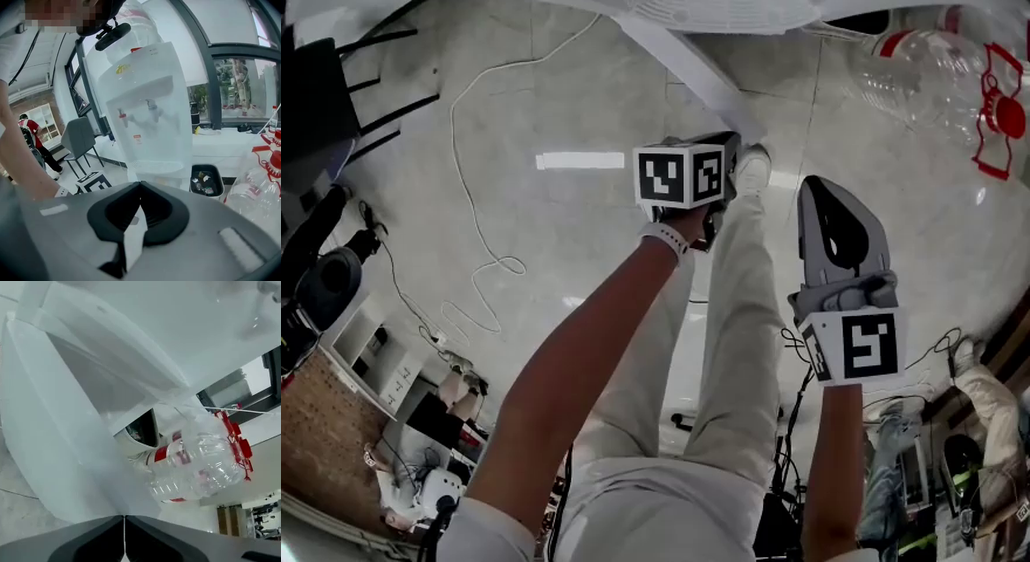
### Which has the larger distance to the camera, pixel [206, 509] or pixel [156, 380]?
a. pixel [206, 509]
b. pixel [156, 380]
a.

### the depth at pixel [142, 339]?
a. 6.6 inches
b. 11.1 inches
a.

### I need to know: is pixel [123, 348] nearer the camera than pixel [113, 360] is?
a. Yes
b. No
a.

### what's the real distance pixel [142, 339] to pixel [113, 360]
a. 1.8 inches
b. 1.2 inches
a.

